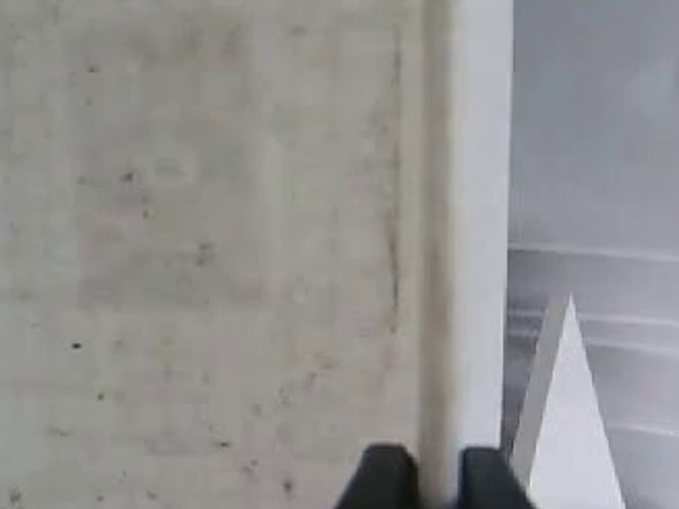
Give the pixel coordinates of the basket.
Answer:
(162, 224)

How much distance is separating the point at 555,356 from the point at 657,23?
1.335 ft

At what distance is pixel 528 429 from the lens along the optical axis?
105.8 centimetres

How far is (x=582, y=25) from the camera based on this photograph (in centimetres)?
86.8

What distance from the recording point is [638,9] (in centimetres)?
82.9

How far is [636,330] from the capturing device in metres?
1.26

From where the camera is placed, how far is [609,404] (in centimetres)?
147.2

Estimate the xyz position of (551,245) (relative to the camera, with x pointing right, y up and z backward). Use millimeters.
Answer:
(245, 11, -1166)

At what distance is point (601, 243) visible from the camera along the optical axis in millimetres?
1127

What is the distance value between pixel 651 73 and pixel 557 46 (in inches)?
3.34

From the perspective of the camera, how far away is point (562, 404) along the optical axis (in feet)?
3.80

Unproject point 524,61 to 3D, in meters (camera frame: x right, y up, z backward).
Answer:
(0.170, 0.178, -0.929)

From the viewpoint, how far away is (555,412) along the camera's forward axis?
3.692ft
